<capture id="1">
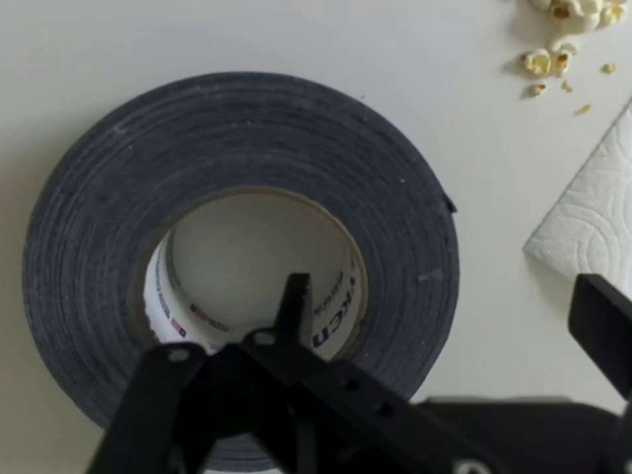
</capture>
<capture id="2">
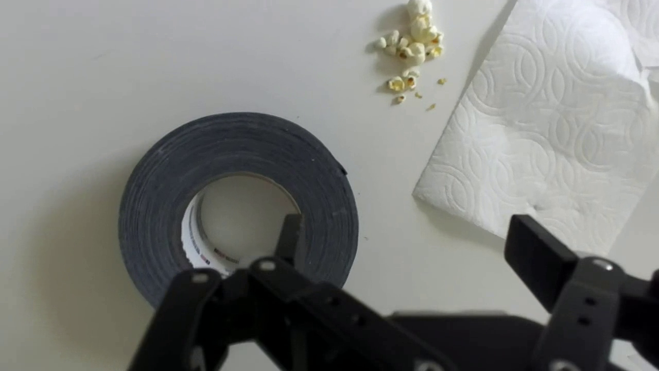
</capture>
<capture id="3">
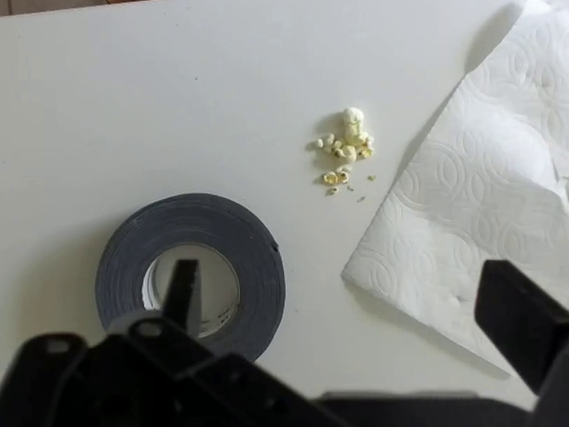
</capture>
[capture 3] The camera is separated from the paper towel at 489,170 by 44.1 centimetres.
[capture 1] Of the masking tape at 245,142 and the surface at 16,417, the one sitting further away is the surface at 16,417.
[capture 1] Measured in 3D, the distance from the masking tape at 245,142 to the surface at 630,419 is 12.4 centimetres.
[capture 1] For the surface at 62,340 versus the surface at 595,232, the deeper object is the surface at 595,232.
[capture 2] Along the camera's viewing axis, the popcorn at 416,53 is 26.3 centimetres out.
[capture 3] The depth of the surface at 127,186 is 44.4 centimetres.
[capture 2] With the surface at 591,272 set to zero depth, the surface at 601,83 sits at 17.1 centimetres.
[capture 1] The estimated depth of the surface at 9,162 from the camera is 20.0 centimetres.
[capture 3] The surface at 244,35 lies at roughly 43.4 centimetres from the camera.
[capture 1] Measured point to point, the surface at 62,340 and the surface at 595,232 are 22.9 centimetres apart.
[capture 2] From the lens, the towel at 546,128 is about 28.8 centimetres away.
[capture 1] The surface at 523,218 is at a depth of 22.2 centimetres.
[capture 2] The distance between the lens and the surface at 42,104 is 26.4 centimetres.
